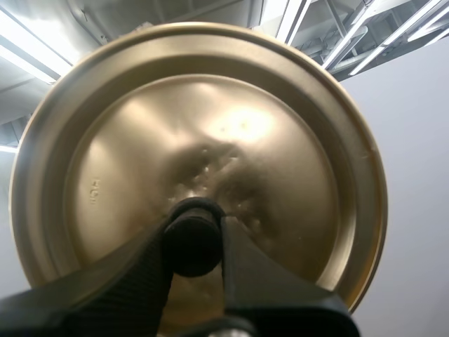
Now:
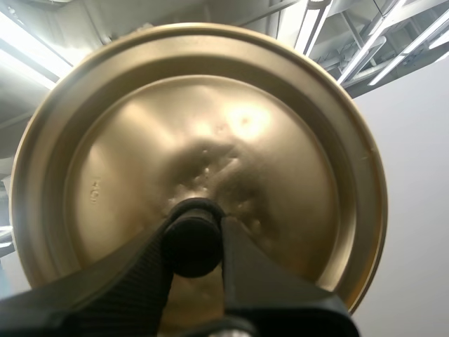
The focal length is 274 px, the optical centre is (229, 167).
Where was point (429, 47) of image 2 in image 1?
[408, 39]
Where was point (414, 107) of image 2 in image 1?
[395, 97]
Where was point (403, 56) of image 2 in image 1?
[382, 47]
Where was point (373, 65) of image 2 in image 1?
[354, 55]
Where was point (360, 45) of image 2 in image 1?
[343, 34]
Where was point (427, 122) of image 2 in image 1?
[406, 112]
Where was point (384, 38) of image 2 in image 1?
[365, 28]
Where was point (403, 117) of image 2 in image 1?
[383, 106]
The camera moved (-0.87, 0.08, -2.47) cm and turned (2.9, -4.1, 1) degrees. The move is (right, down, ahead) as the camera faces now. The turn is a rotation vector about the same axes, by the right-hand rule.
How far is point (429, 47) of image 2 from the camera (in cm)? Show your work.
In image 1: (408, 39)
Lens distortion: small
Corrected for the turn = (408, 39) rotated by (-2.9, 4.1, -1) degrees = (431, 46)
Parallax in x = 431 - 429 = 2 px, too small to triangulate
Estimated depth ~ 485.1 cm
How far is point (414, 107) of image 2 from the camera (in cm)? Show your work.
In image 1: (395, 97)
Lens distortion: small
Corrected for the turn = (395, 97) rotated by (-2.9, 4.1, -1) degrees = (420, 106)
Parallax in x = 420 - 414 = 6 px, too small to triangulate
Estimated depth ~ 54.0 cm
